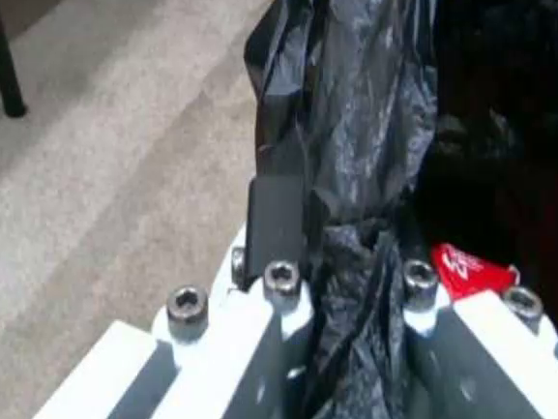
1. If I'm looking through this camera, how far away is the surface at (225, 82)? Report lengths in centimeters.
Its depth is about 72.3 cm.
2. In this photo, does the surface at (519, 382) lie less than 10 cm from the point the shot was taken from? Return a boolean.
true
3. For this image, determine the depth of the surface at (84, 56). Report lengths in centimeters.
The depth is 72.5 cm.
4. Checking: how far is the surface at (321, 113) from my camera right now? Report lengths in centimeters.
11.3 cm from the camera.
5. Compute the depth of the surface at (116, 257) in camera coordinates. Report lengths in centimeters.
53.8 cm, roughly.
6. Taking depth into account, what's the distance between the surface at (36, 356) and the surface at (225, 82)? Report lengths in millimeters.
It's about 395 mm.
